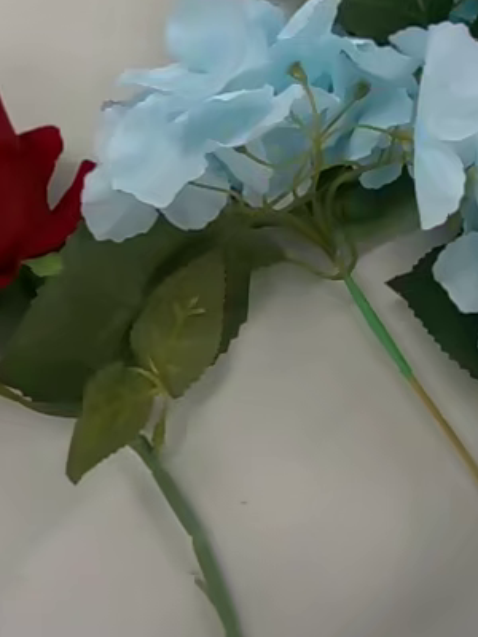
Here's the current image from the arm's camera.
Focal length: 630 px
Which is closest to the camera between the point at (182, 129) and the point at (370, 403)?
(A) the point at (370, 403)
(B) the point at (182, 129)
B
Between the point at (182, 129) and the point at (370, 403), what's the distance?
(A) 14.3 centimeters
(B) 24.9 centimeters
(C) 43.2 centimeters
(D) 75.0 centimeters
A
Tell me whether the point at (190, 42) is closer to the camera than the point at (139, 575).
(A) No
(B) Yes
B
